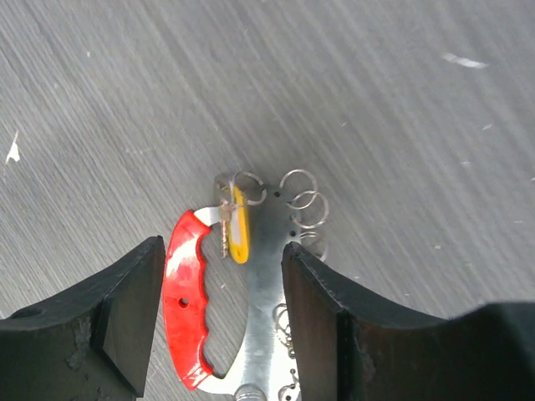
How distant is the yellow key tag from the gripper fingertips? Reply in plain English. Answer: Measured from the fingertips, the yellow key tag is 2.7 inches away.
